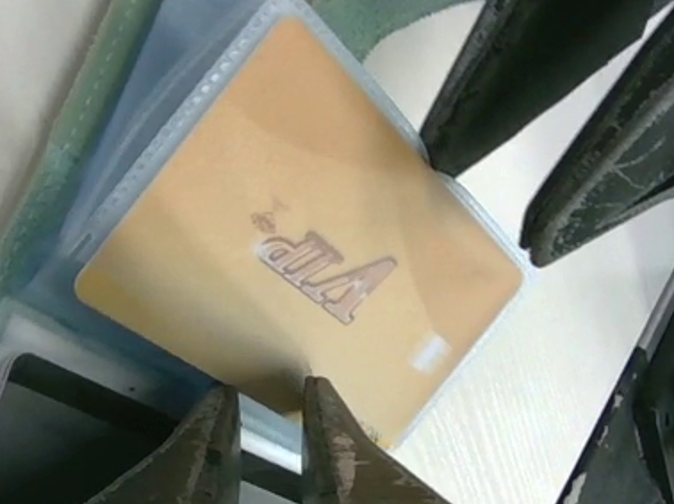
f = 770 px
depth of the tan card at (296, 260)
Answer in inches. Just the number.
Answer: 5.2
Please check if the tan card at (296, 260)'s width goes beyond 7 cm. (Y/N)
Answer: N
